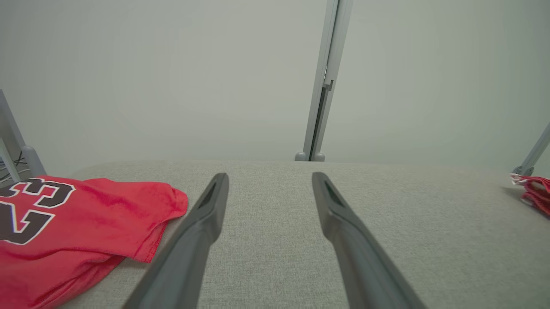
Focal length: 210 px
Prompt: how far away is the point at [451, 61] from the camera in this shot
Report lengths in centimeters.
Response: approx. 68.2 cm

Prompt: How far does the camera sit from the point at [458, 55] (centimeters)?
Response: approx. 67.3 cm

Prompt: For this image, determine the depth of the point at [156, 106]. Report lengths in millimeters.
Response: approx. 666 mm

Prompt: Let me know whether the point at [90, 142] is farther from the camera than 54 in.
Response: no

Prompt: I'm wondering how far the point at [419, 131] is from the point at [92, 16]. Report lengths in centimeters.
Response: approx. 110.8 cm

